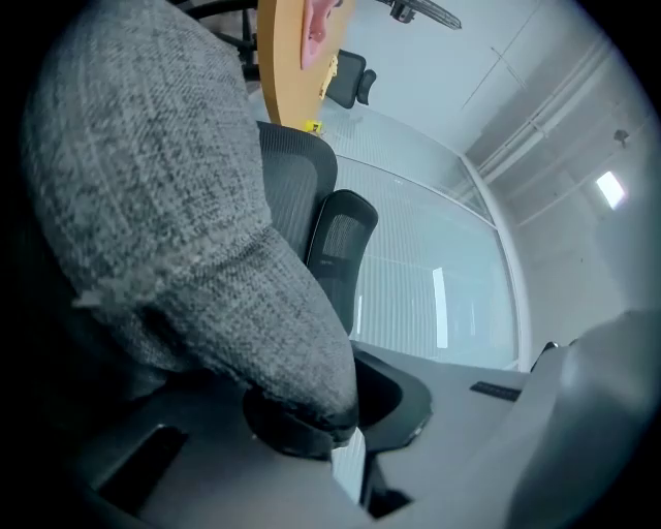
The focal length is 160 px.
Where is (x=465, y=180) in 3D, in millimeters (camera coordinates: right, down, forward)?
(1265, -789, 1096)

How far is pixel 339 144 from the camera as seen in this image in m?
0.755

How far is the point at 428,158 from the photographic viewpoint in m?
0.996

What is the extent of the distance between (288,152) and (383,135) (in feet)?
3.710

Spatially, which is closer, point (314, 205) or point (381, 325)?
point (314, 205)

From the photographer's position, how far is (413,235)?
65.9 centimetres

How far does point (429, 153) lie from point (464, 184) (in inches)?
16.49

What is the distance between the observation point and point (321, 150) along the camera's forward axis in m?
0.260

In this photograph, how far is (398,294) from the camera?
546 mm

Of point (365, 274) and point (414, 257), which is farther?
point (414, 257)

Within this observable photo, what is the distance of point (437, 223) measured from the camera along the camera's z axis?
73.3 centimetres

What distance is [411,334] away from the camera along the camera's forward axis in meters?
0.510

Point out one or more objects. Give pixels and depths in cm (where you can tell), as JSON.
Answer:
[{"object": "chair", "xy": [341, 239], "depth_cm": 33.2}, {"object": "bag", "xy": [176, 208]}]

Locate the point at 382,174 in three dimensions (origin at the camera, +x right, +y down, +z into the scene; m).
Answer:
(0.275, -0.481, 0.746)

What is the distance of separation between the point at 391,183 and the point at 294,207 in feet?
2.244

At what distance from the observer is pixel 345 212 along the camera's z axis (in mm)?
301

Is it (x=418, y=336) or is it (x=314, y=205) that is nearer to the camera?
(x=314, y=205)

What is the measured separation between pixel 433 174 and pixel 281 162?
3.834 feet
